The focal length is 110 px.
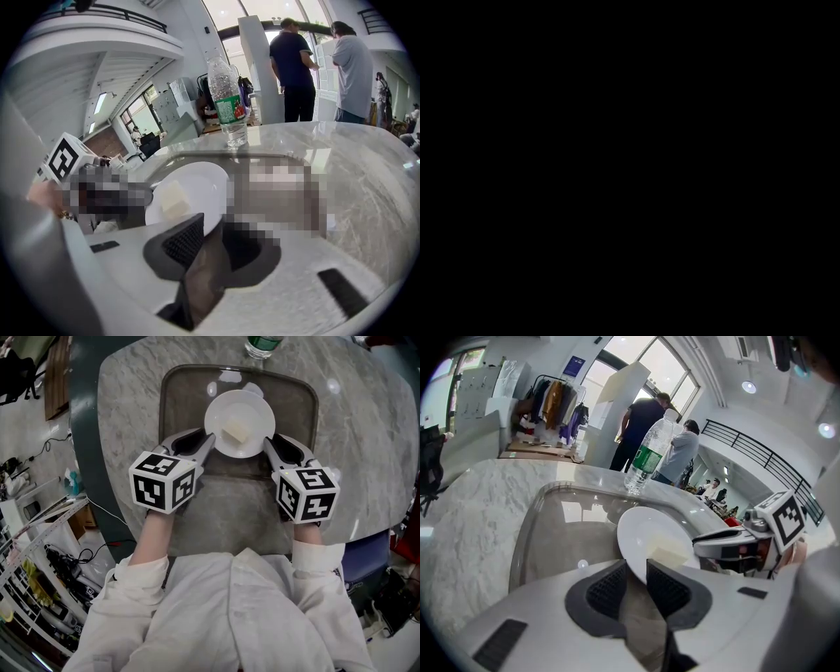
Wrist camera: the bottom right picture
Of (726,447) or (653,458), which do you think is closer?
(653,458)

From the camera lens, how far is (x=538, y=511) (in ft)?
0.376

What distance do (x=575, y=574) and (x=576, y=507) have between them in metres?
0.097

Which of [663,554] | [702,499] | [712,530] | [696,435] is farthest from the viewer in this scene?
[702,499]

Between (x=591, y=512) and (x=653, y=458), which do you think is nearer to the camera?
(x=591, y=512)

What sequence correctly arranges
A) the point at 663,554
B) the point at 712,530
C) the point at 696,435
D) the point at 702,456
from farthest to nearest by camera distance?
the point at 702,456 → the point at 696,435 → the point at 712,530 → the point at 663,554

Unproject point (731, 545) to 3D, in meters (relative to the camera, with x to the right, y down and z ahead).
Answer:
(0.154, 0.063, 0.114)

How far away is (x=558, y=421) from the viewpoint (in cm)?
150.5

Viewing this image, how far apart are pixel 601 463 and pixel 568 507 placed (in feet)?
5.083

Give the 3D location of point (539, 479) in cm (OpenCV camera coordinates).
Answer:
(-16.5, -4.5, 15.9)

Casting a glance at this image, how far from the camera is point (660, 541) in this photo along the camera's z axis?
166mm

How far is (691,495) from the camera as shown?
0.758 m

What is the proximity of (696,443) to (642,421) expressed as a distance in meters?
0.798

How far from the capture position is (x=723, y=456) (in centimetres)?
302.3

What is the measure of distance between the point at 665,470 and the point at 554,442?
7.292 ft

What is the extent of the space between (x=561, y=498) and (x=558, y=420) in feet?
7.952

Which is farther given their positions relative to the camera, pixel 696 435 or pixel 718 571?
pixel 696 435

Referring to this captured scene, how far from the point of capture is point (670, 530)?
6.58 inches

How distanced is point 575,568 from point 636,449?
1.402 meters

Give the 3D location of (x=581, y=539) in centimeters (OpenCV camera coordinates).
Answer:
(-5.8, 4.2, 11.7)

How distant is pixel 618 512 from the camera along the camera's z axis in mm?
190

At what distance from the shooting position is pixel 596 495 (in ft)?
0.659

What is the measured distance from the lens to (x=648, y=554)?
0.422 feet
